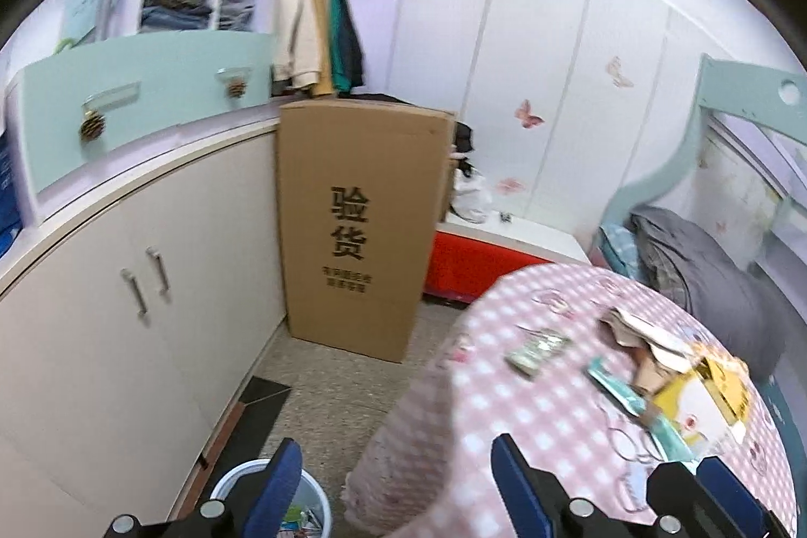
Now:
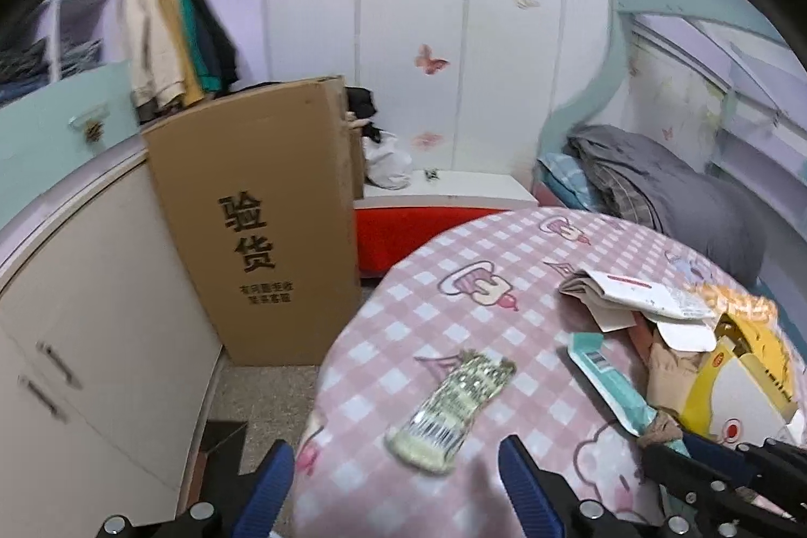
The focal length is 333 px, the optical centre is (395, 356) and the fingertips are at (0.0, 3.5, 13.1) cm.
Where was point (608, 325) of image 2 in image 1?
[623, 341]
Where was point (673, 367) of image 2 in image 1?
[654, 370]
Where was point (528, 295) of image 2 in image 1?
[580, 315]
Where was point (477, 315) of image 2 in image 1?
[550, 316]
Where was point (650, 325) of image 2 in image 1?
[648, 347]
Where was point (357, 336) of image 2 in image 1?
[487, 307]
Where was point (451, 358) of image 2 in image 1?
[536, 331]
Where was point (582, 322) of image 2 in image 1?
[607, 337]
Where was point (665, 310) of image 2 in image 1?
[659, 340]
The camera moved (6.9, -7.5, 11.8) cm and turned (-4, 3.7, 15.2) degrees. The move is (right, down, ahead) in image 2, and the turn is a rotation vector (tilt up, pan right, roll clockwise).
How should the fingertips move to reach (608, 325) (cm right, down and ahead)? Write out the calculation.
Match in image 1: (623, 341)
Lens distortion: too large to triangulate
Depth by eye ≈ 17.2 cm
Right of the camera ≈ 13.0 cm
Down from the camera ≈ -1.8 cm
Offset = (right, down, depth) − fingertips = (13.0, -1.8, 17.2) − (0.0, 3.5, 13.1) = (13.0, -5.3, 4.1) cm
Between the fingers? no
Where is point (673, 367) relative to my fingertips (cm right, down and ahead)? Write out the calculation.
Match in image 1: (654, 370)
Lens distortion: too large to triangulate
Depth by eye ≈ 13.7 cm
Right of the camera ≈ 15.5 cm
Down from the camera ≈ 0.6 cm
Offset = (right, down, depth) − fingertips = (15.5, 0.6, 13.7) − (0.0, 3.5, 13.1) = (15.5, -2.9, 0.6) cm
Between the fingers? no
